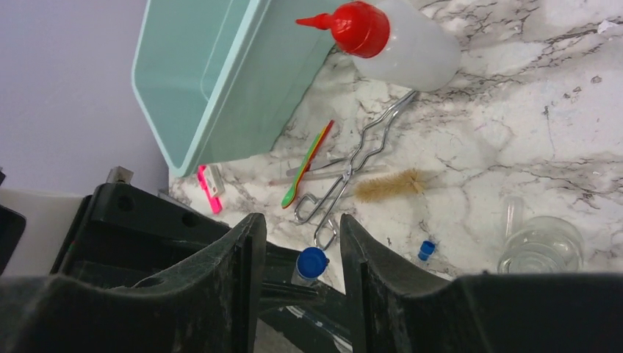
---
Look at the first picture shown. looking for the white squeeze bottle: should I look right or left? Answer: right
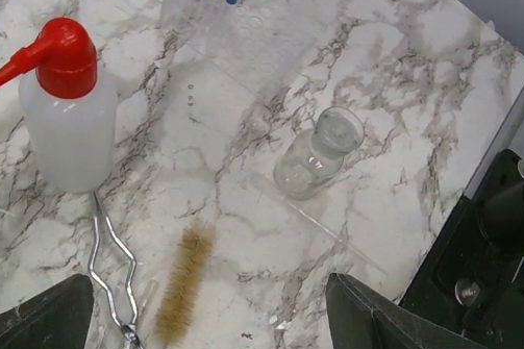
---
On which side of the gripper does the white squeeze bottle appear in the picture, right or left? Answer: left
